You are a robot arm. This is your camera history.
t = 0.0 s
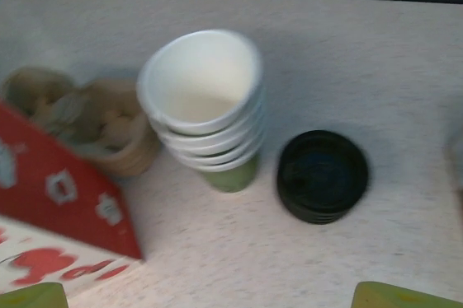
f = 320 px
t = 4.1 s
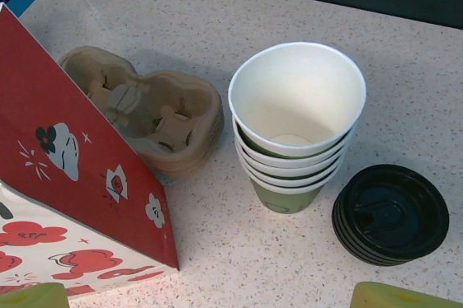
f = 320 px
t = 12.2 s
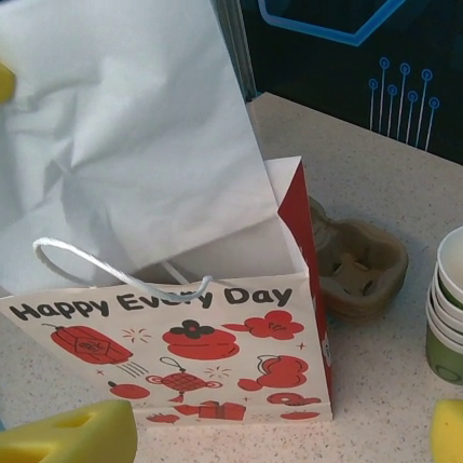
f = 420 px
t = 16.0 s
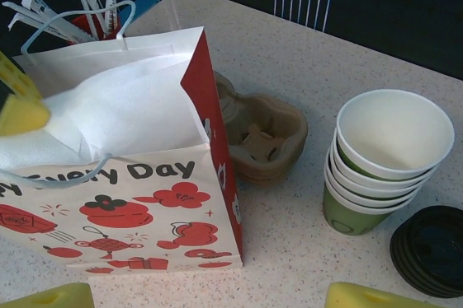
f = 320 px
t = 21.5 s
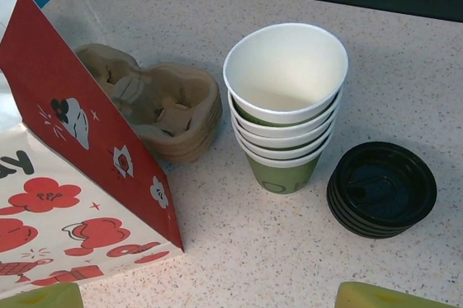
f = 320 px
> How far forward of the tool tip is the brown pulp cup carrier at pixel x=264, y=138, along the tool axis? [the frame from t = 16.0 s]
Approx. 35.1 centimetres.
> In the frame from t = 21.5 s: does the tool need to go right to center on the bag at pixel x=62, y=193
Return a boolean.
False
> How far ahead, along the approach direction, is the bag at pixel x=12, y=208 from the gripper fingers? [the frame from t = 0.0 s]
It's 10.6 centimetres.
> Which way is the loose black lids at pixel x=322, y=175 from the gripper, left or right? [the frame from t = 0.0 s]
It's right for the loose black lids at pixel x=322, y=175.
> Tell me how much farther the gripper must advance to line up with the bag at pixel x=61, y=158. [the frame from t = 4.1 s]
10.6 centimetres forward.
